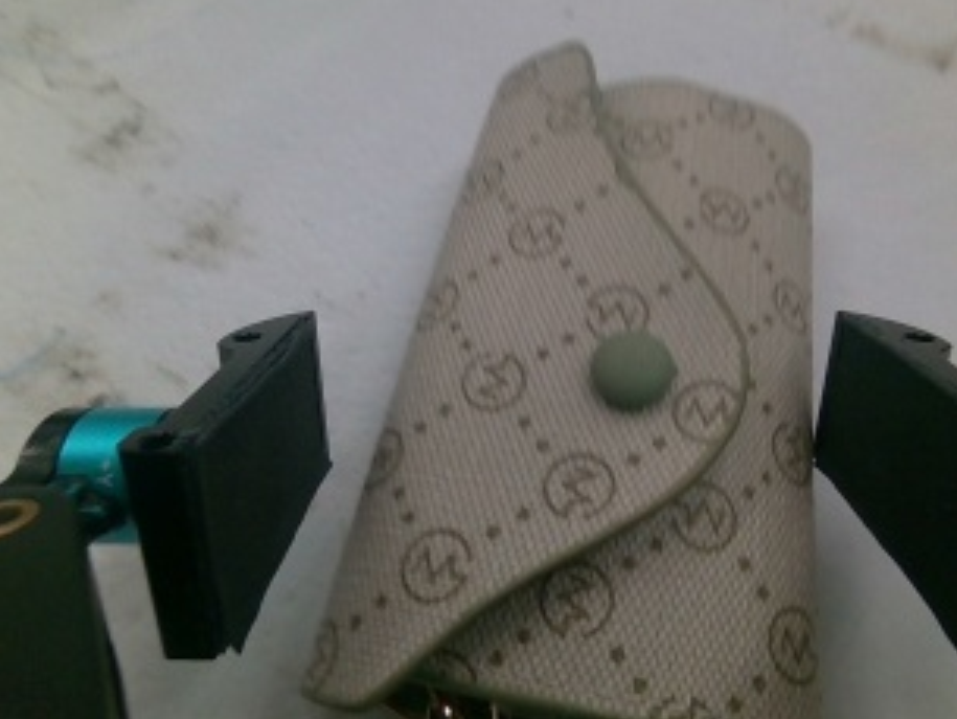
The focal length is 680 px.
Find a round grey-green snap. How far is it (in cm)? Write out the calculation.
Pixel: (635, 368)
Opposite edges: (591, 372), (676, 372)
Span in the image = 676 - 591 = 85 px
Physical span ≈ 1.1 cm
Depth = focal length × physical span / span in the image = 680 × 1.1 / 85 = 8.8 cm
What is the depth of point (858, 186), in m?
0.143
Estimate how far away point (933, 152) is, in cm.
14.8
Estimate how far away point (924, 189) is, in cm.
14.3
